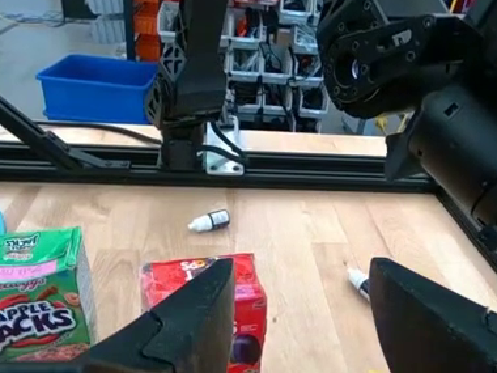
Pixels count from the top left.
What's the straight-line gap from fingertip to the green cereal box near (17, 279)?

The fingertips are 216mm from the green cereal box near (17, 279).

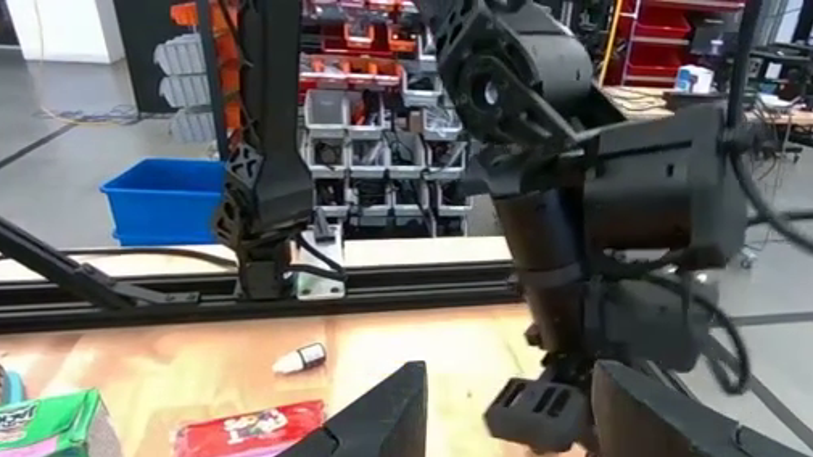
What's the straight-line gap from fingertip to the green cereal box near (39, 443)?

The fingertips are 258mm from the green cereal box near (39, 443).

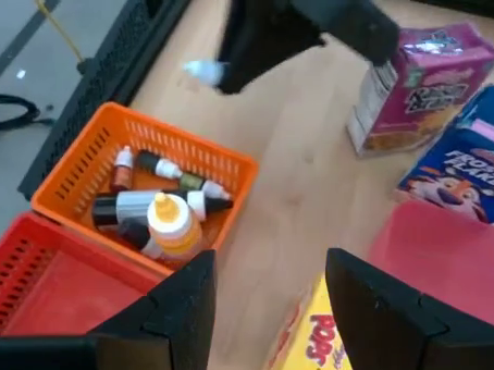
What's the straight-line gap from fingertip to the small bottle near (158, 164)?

The fingertips are 242mm from the small bottle near (158, 164).

